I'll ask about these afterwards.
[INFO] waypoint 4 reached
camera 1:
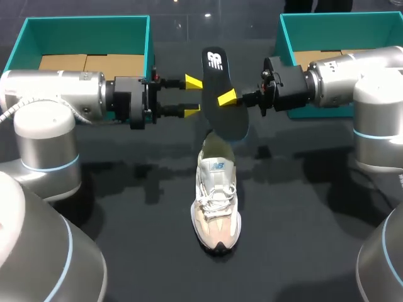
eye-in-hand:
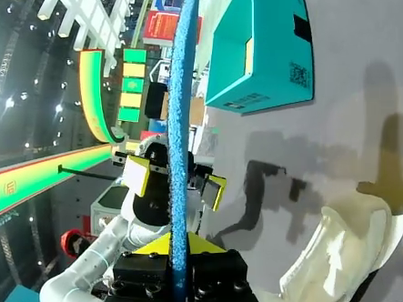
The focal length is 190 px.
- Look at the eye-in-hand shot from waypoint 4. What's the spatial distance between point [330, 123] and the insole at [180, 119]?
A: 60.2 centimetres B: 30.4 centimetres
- B
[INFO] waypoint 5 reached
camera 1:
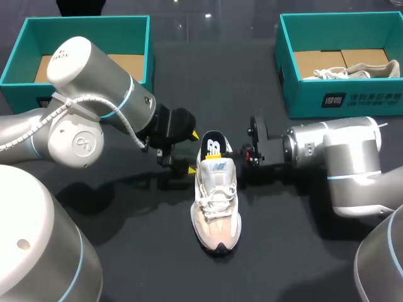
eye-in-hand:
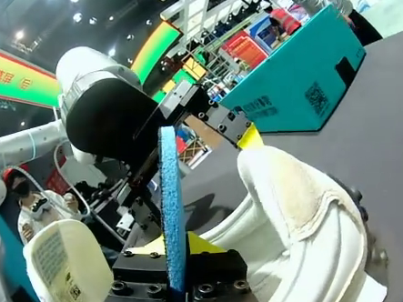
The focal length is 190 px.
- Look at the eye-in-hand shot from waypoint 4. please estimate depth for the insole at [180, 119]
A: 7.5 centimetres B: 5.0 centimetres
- A
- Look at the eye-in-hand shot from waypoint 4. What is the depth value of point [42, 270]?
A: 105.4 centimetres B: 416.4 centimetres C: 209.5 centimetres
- B
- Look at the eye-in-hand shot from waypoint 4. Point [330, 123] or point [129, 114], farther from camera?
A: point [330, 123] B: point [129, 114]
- B
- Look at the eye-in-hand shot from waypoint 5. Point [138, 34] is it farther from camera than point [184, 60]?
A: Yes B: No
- B
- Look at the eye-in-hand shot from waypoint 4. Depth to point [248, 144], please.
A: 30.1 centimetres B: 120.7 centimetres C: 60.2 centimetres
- C
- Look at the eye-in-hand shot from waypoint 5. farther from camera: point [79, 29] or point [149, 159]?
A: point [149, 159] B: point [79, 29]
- B
